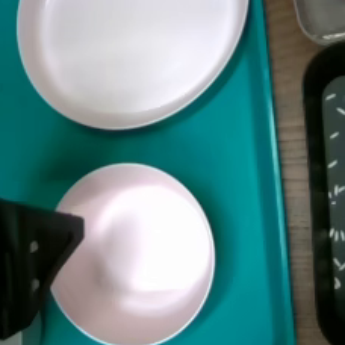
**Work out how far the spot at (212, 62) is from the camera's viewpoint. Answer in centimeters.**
35.3

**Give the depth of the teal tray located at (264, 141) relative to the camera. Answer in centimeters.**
34.3

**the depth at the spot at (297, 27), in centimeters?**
34.7

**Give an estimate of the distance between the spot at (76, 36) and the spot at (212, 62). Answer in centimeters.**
11.7

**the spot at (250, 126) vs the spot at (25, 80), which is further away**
spot at (25, 80)

